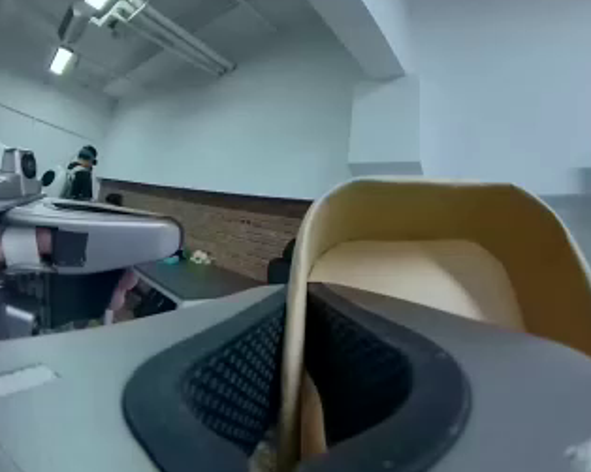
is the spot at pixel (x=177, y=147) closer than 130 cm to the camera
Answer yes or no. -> no
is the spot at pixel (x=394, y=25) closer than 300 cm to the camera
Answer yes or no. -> yes
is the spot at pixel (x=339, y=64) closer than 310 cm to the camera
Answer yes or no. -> yes
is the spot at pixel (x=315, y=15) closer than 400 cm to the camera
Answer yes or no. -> yes
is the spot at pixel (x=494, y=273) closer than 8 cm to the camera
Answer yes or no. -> no
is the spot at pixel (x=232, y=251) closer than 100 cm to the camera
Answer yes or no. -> no
